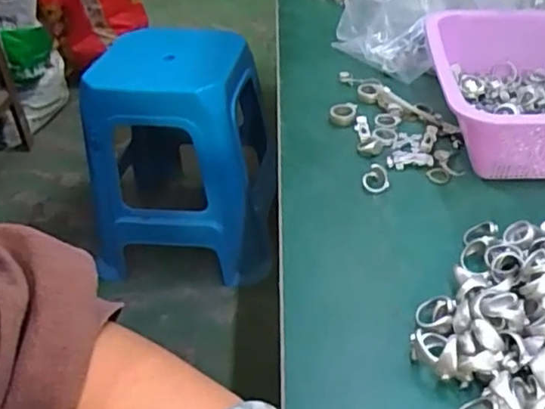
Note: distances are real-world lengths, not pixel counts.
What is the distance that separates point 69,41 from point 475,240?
1.877 meters

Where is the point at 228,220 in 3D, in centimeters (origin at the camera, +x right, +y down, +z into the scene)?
(-8.9, 3.2, 132.3)

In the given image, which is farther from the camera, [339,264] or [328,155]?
[328,155]

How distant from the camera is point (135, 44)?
52.00 inches

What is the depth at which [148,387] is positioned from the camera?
0.932 feet

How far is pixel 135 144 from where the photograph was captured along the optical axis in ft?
5.385

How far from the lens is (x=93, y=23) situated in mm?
1961

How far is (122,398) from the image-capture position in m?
0.281

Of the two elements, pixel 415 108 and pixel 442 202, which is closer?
pixel 442 202

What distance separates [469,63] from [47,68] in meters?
1.508

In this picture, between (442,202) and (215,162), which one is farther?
(215,162)

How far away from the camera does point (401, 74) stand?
64.3cm

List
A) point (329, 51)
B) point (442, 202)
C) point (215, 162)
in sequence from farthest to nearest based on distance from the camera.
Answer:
point (215, 162)
point (329, 51)
point (442, 202)

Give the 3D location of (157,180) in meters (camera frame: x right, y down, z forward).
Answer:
(-0.299, -0.069, 1.668)

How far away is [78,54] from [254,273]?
3.580 feet

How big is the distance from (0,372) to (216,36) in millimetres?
1050

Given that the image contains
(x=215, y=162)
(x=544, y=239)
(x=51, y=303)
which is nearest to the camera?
(x=51, y=303)

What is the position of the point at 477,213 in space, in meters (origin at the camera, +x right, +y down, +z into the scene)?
(0.163, 0.008, 0.455)

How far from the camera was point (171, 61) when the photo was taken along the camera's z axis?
126.2 centimetres

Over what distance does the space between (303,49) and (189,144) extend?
0.935 metres

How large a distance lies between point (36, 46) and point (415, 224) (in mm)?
1554

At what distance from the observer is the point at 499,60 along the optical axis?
23.08 inches

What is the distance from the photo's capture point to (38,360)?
0.278 meters
